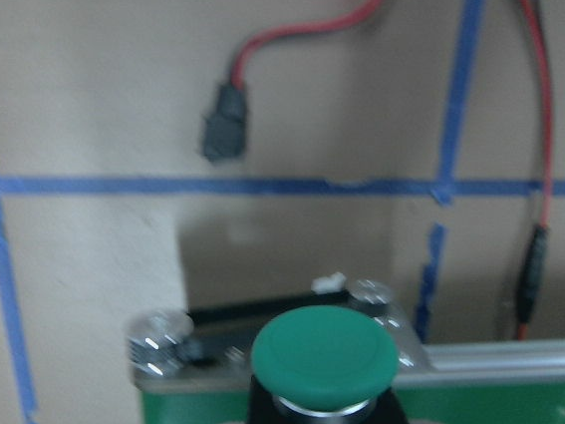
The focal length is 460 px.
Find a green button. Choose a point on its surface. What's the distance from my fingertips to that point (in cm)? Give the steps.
Where the fingertips would meet: at (317, 401), depth ≈ 16.0 cm
Green button: at (326, 358), depth ≈ 12.3 cm
Ahead = object depth - fingertip depth = 12.3 - 16.0 = -3.7 cm
Right of the fingertips ≈ -0.1 cm
Down from the fingertips ≈ -2.5 cm
Total distance = √(ahead² + right² + down²) = √((-3.7)² + (-0.1)² + (-2.5)²) = 4.5 cm
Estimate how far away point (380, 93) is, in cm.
23.3
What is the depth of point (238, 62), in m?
0.225
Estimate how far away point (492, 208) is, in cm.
25.7
